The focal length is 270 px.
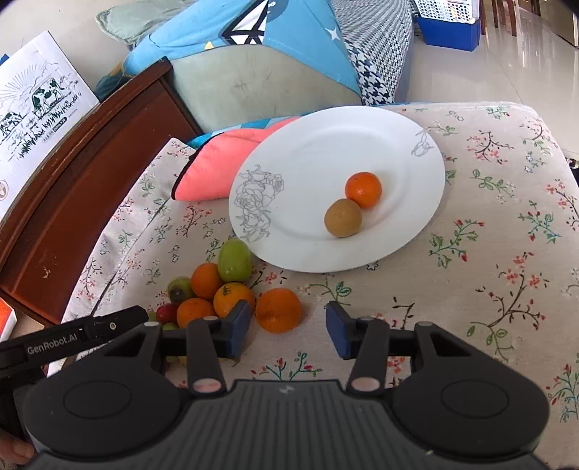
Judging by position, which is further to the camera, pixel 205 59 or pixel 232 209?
pixel 205 59

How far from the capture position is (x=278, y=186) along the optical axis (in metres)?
0.26

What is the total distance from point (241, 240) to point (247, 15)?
31.1 cm

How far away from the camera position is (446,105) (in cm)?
26.5

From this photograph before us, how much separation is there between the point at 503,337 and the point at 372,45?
1.983ft

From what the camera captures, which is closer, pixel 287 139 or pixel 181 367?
pixel 181 367

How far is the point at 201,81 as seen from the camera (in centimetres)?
39.7

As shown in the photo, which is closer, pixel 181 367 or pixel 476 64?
pixel 181 367

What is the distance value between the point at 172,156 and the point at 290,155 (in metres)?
0.24

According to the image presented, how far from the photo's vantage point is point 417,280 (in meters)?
0.17

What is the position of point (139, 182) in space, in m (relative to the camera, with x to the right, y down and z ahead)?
(-0.231, -0.096, 0.374)

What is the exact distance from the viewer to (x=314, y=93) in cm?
35.3

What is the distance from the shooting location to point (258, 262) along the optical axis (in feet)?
0.74

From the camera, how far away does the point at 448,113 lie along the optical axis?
0.837ft

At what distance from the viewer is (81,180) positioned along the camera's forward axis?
304 millimetres

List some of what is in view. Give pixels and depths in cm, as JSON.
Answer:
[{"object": "floral-clothed worktop", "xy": [470, 290], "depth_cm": 14.7}, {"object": "loose round orange", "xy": [278, 310], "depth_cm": 17.2}]

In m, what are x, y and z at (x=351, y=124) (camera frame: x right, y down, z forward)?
(0.072, -0.131, 0.270)

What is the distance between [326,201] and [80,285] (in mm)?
340
